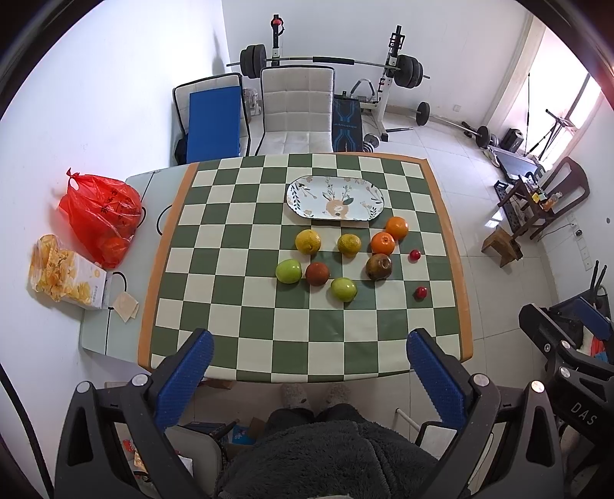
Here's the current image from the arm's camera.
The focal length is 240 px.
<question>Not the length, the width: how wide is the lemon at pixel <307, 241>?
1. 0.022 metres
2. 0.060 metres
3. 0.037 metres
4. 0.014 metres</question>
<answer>2. 0.060 metres</answer>
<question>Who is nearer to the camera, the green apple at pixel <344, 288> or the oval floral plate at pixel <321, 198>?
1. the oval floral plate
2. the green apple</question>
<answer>2. the green apple</answer>
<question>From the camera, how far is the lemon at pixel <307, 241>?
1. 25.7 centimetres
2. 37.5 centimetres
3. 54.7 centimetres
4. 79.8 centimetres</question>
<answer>3. 54.7 centimetres</answer>
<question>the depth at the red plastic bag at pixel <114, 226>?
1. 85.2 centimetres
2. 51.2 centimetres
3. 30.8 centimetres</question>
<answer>2. 51.2 centimetres</answer>
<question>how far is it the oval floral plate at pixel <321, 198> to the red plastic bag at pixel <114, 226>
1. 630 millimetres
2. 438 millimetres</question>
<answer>1. 630 millimetres</answer>
